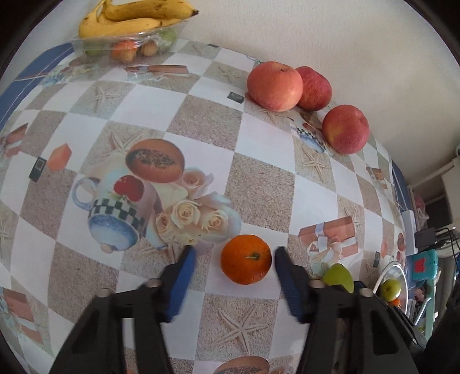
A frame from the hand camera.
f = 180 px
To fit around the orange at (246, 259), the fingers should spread 3.4 cm.
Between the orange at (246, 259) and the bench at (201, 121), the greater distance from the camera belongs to the bench.
